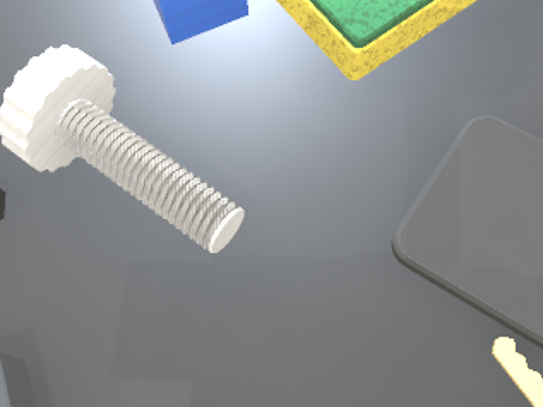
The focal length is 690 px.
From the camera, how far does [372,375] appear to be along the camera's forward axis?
246 mm

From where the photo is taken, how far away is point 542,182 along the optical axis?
26.1 cm

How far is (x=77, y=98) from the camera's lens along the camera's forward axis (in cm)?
25.4

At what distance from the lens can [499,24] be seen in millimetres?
295

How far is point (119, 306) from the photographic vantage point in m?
0.257

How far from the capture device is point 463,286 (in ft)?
0.815

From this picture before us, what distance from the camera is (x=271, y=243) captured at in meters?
0.264

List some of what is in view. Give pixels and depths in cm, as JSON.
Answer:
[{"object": "bolt", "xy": [72, 118], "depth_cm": 24.9}]
